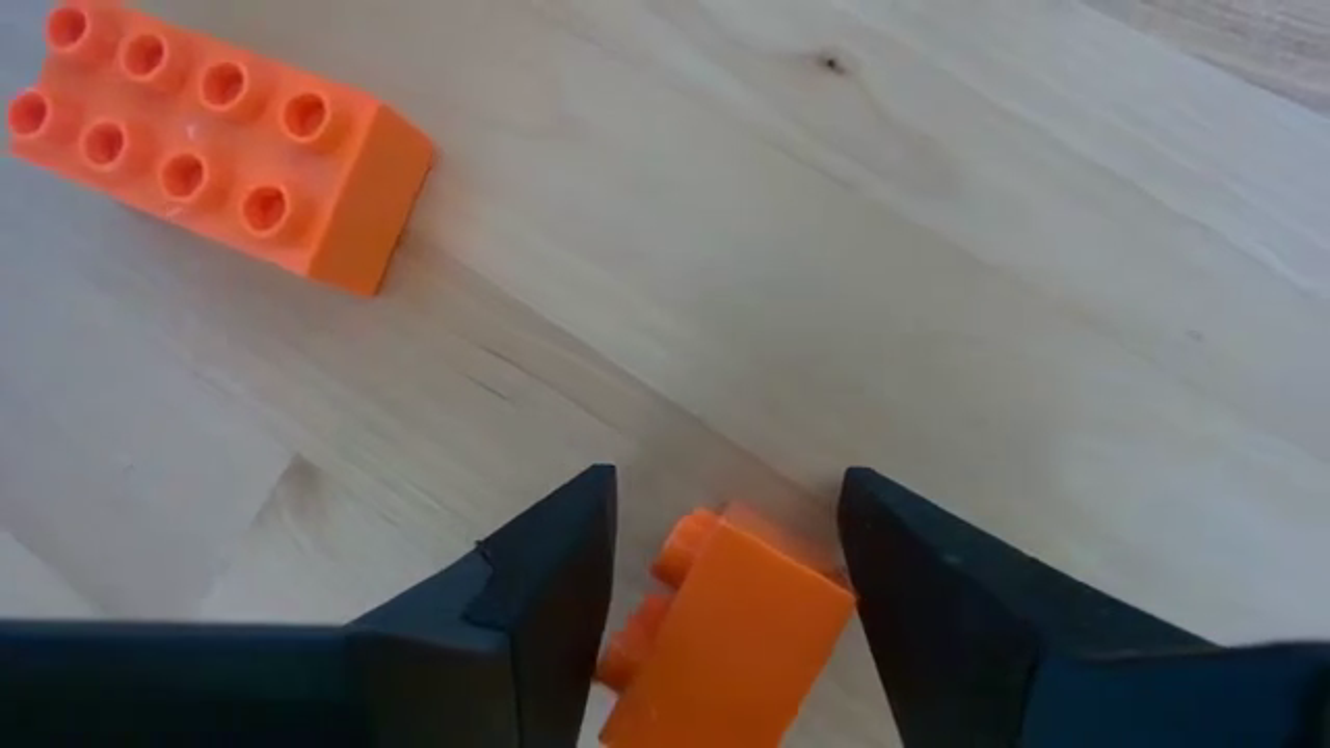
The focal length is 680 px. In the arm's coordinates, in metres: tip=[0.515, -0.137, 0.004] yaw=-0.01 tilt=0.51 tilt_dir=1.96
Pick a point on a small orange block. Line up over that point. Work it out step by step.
Small orange block: at (728, 626)
Spot straight below the gripper: (733, 498)
Error right in the picture ≈ 0.002 m
Error up in the picture ≈ -0.014 m
Picture right, in the arm's axes = (cos(yaw), sin(yaw)) = (cos(-0.01), sin(-0.01)) = (1.000, -0.010)
Picture up, in the arm's axes = (-sin(yaw), cos(yaw)) = (0.010, 1.000)
Move = error right × picture right + error up × picture up = 0.002 × (1.000, -0.010) + (-0.014) × (0.010, 1.000) = (0.002, -0.014) m
New position = tip + move = (0.515, -0.137) + (0.002, -0.014) = (0.517, -0.151) m
Length of the move = √(0.002² + (-0.014)²) = 0.014 m
Lined up to begin with (within 0.02 m)? 0.014 < 0.02, so yes
